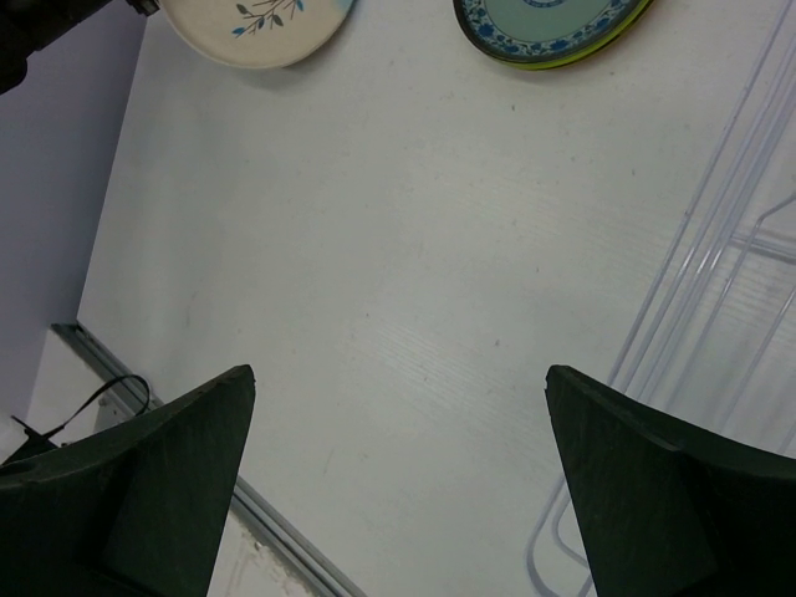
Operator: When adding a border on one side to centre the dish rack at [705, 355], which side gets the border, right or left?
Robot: Right.
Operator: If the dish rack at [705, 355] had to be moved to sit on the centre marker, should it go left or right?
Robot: Left.
